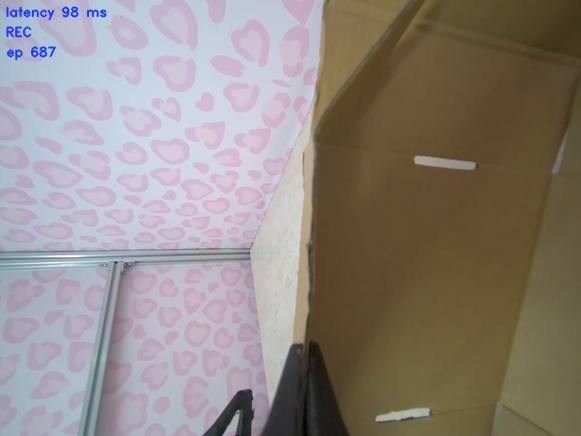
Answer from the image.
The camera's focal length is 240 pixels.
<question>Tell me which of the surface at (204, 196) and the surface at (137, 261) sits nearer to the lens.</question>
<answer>The surface at (204, 196) is the nearer one.</answer>
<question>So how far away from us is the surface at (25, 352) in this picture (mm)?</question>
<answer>Maybe 605 millimetres.</answer>
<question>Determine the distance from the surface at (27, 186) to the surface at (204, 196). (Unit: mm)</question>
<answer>343 millimetres or so.</answer>
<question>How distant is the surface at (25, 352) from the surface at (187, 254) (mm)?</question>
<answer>About 403 millimetres.</answer>
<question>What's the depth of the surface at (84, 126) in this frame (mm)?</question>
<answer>I'd say 462 millimetres.</answer>
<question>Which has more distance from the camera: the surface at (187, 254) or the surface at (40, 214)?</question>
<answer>The surface at (187, 254) is the farther one.</answer>
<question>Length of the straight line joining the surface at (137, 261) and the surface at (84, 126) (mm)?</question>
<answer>My estimate is 425 millimetres.</answer>
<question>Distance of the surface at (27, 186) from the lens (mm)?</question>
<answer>Estimated at 537 millimetres.</answer>
